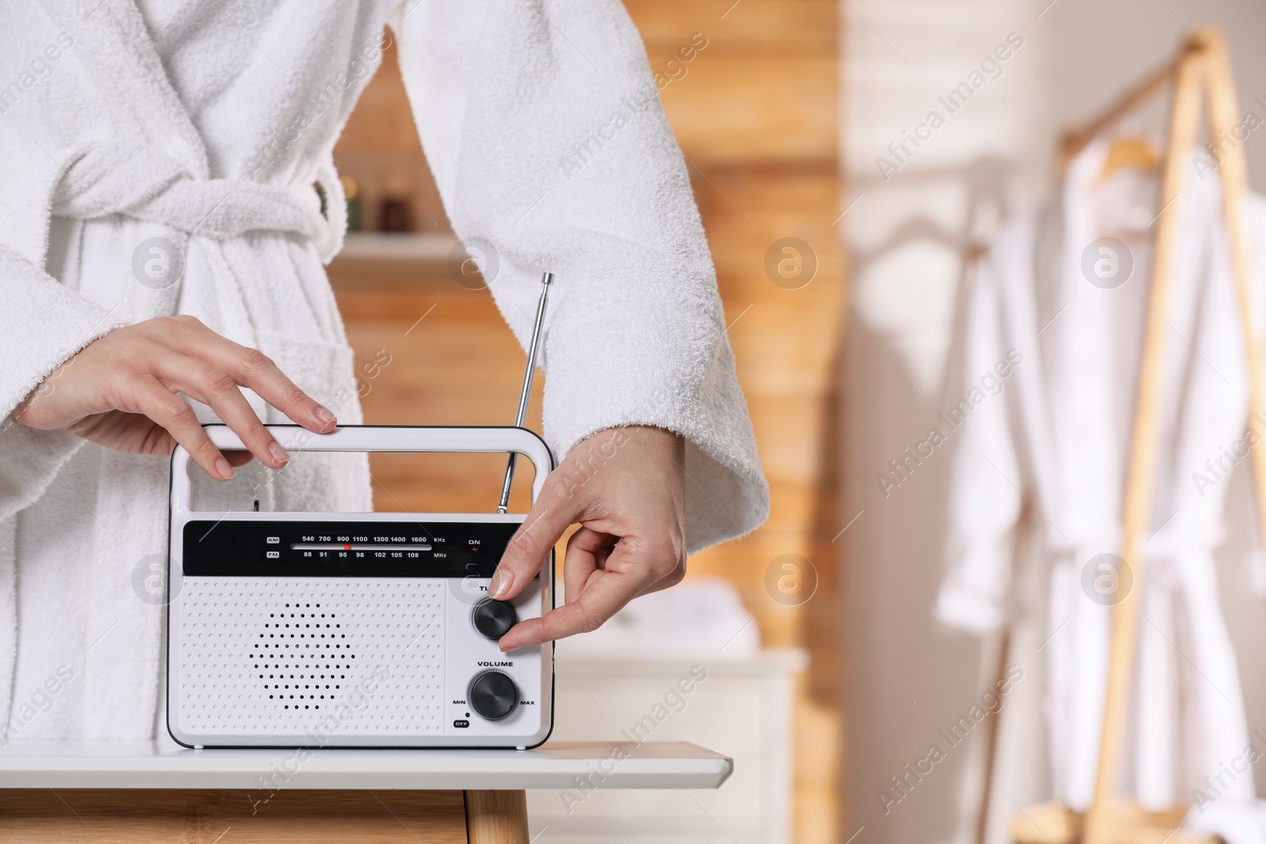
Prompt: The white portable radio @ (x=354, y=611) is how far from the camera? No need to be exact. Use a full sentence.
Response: The white portable radio @ (x=354, y=611) is at a depth of 83 cm.

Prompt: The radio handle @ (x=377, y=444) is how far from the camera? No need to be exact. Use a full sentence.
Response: The radio handle @ (x=377, y=444) is at a depth of 85 cm.

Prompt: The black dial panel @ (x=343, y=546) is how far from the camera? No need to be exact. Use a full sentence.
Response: The black dial panel @ (x=343, y=546) is at a depth of 84 cm.

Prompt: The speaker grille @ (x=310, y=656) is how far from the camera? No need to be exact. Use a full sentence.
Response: The speaker grille @ (x=310, y=656) is at a depth of 83 cm.

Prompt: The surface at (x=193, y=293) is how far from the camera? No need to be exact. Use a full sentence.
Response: The surface at (x=193, y=293) is at a depth of 102 cm.

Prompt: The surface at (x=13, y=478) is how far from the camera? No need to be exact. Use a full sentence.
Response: The surface at (x=13, y=478) is at a depth of 91 cm.

